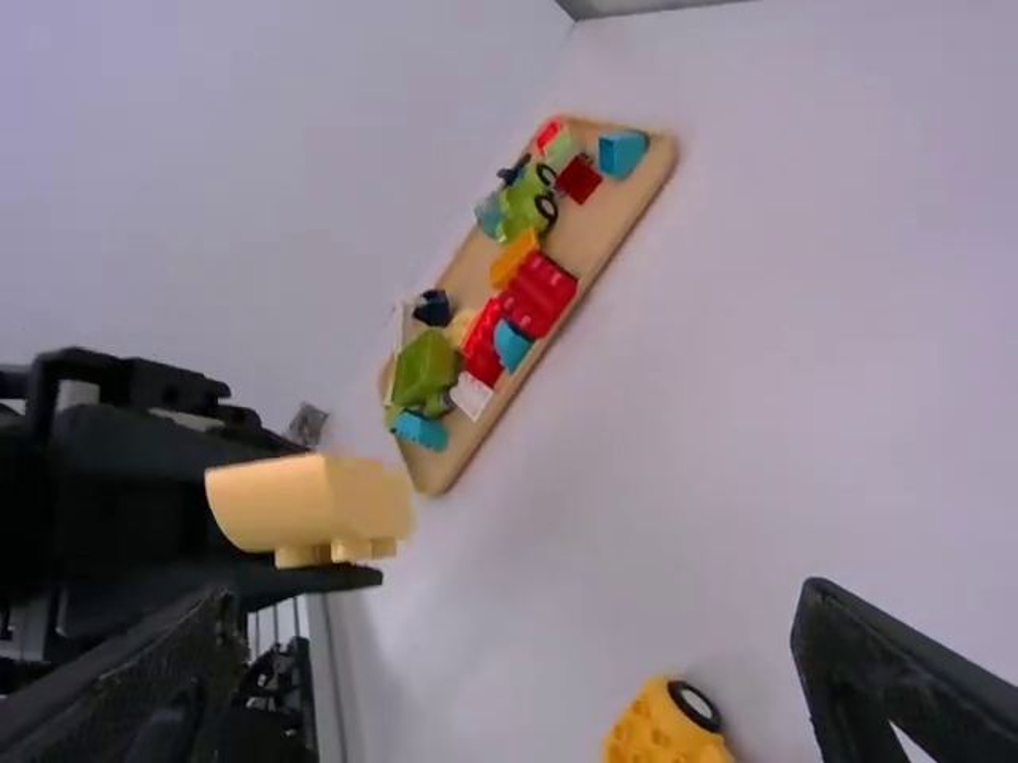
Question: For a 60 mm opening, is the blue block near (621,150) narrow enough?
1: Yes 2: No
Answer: 1

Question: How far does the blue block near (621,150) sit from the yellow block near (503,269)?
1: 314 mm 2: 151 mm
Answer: 2

